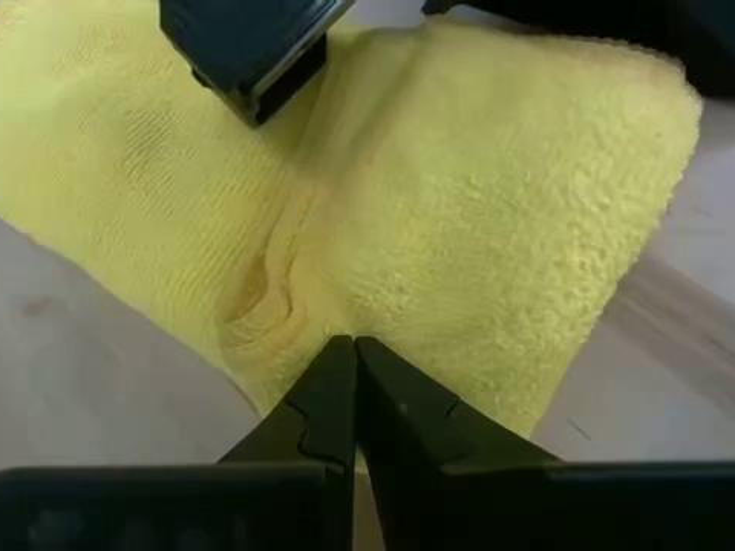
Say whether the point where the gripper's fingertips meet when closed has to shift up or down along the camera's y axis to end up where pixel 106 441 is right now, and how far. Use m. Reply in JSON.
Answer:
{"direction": "down", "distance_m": 0.021}

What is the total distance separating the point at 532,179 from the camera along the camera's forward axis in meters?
0.11

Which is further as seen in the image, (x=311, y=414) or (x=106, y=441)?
(x=106, y=441)

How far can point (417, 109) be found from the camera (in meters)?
0.12

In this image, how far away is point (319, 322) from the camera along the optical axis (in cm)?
10.9

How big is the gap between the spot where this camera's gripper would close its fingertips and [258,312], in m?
0.03

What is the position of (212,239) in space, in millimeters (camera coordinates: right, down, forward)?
(-39, -9, 122)

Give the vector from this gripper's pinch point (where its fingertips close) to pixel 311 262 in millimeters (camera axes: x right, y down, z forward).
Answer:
(-13, -21, 4)

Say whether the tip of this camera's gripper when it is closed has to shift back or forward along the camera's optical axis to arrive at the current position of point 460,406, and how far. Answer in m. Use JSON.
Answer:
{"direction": "back", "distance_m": 0.036}

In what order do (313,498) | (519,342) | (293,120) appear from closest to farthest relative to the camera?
(313,498) < (519,342) < (293,120)

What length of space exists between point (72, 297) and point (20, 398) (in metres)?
0.03

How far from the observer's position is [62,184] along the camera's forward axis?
139 millimetres

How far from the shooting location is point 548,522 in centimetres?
3.7

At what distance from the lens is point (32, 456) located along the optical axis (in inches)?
4.52

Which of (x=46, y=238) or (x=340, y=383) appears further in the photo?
(x=46, y=238)

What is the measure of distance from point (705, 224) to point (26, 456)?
0.16 metres

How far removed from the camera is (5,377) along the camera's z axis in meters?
0.12

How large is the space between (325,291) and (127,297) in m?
0.05

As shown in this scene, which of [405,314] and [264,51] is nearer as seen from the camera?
[264,51]

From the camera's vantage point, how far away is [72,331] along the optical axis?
12.6cm

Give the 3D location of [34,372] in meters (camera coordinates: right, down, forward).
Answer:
(-0.088, 0.026, 0.123)

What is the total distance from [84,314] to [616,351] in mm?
126

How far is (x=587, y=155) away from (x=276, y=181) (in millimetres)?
72

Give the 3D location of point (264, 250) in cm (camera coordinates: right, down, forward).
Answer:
(-2.5, -0.6, 12.0)

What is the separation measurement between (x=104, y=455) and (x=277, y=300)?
5.5cm

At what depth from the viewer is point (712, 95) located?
118 millimetres

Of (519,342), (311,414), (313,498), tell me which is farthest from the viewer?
(519,342)
